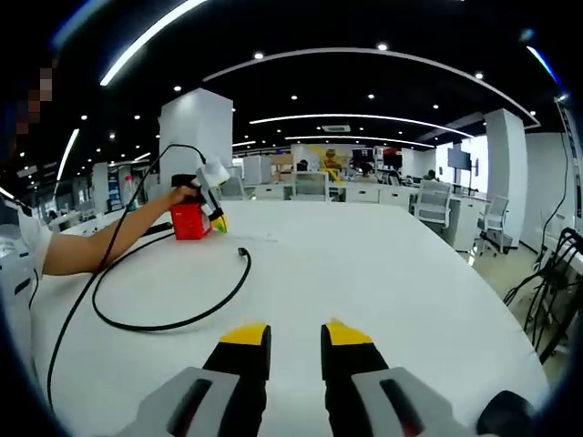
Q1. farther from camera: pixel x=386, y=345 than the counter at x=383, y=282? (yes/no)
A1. no

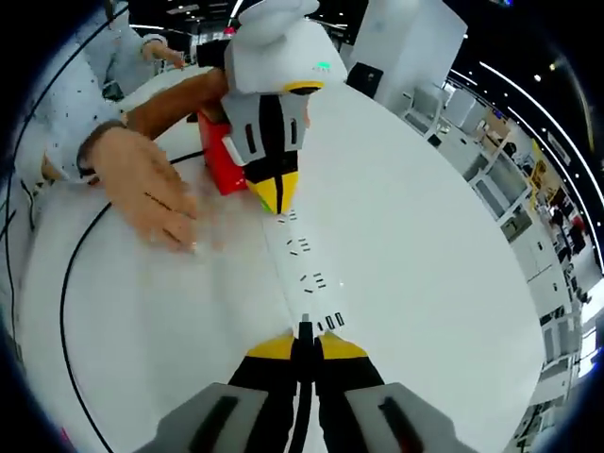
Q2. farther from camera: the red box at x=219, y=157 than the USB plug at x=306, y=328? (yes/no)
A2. yes

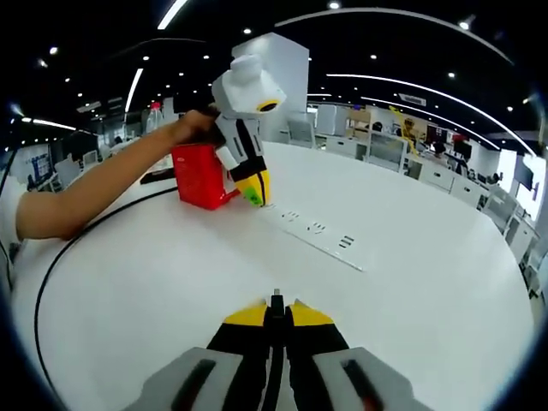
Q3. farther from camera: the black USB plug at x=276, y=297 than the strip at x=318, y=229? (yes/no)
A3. no

